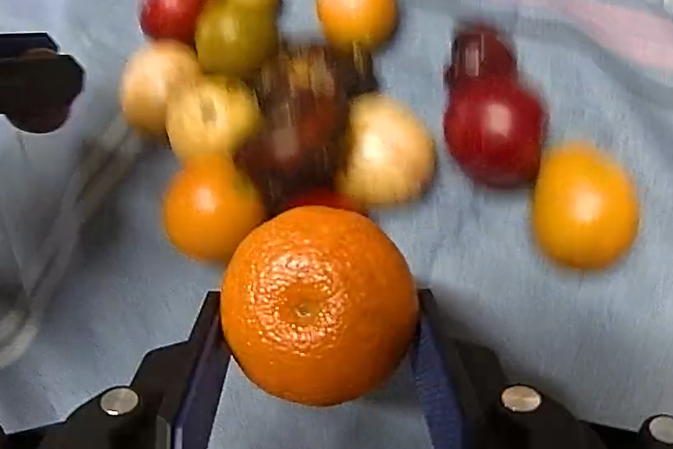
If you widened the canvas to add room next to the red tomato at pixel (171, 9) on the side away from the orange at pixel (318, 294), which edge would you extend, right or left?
Left
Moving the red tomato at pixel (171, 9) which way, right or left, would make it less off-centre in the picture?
Right
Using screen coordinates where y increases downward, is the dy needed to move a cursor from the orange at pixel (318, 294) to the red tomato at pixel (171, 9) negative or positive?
Negative
